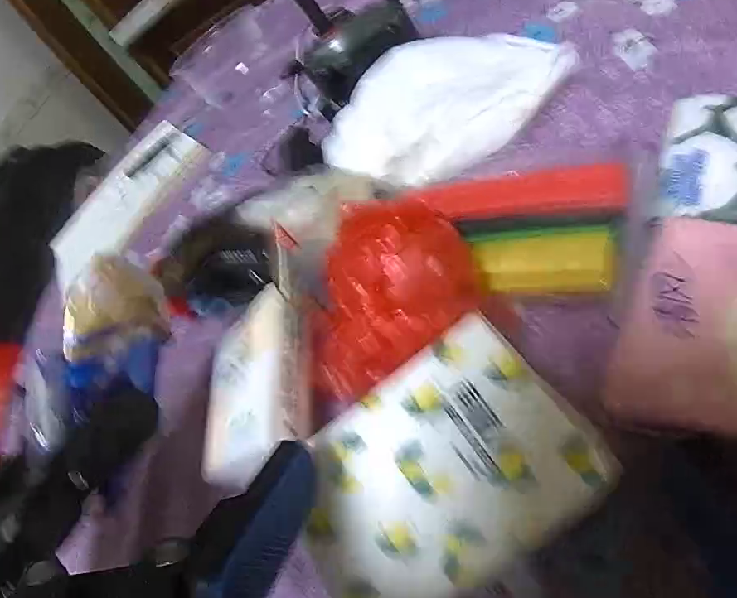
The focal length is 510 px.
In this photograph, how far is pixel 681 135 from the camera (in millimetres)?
124

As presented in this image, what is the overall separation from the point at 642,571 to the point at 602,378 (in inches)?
2.13

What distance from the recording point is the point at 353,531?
0.11 m

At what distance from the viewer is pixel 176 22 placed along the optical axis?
4.009 feet

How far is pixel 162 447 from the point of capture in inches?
8.91

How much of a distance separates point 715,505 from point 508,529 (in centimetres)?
4.3

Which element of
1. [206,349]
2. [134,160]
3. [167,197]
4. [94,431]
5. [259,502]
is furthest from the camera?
[134,160]

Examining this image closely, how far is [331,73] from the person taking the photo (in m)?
0.22

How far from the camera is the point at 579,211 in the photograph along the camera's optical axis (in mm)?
143

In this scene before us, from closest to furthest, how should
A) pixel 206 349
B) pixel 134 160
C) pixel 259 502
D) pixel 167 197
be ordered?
pixel 259 502, pixel 206 349, pixel 167 197, pixel 134 160

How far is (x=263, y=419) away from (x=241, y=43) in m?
0.28

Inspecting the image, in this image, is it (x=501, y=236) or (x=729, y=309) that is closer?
(x=729, y=309)

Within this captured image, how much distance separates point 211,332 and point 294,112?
0.17 m

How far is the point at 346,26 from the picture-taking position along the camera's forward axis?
234 millimetres

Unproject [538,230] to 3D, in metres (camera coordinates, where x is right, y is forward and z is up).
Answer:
(0.051, 0.147, 0.021)

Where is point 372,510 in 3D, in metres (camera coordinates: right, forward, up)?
(-0.001, 0.112, -0.049)

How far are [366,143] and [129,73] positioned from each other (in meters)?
1.70

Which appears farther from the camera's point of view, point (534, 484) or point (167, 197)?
point (167, 197)

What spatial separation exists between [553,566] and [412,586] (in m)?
0.04

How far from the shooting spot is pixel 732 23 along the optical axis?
169mm

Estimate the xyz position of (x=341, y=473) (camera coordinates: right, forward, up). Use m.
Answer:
(-0.008, 0.121, -0.043)

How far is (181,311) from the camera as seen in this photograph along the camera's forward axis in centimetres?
26.0

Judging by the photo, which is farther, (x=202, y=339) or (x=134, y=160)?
(x=134, y=160)
